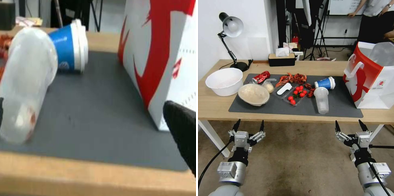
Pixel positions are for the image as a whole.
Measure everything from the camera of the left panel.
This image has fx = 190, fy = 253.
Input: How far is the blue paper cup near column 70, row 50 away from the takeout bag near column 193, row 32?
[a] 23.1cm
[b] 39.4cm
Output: a
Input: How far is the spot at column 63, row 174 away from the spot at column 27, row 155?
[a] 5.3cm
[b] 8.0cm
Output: a
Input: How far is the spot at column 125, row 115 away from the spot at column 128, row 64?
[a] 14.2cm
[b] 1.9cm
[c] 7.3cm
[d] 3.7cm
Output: a
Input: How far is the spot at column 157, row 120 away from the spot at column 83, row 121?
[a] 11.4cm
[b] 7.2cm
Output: a
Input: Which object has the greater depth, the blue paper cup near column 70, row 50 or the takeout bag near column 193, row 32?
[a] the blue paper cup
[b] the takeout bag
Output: a
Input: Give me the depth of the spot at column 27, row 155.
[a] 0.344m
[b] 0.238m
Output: b
